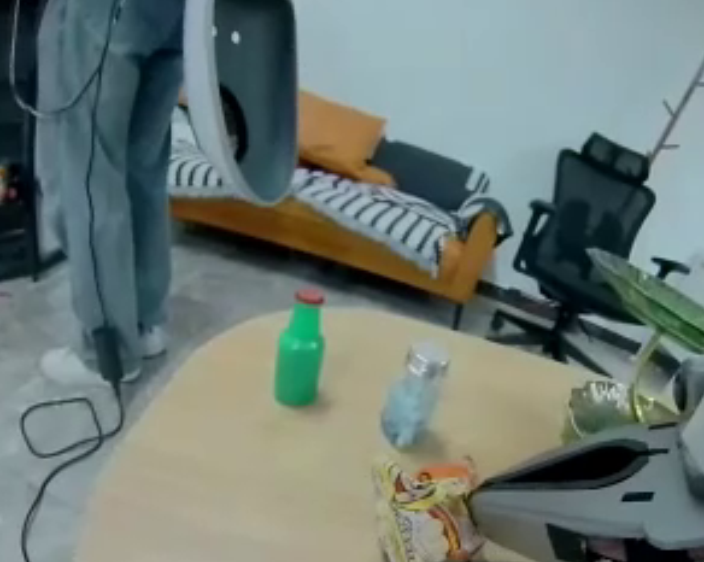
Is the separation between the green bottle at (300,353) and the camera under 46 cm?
yep
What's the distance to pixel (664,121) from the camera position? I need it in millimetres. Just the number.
1558
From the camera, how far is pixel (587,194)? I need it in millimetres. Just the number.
1533
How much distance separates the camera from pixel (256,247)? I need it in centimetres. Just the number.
196.0
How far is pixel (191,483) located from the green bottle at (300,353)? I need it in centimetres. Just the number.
11.5
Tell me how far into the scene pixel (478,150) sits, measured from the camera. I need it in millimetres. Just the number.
1897
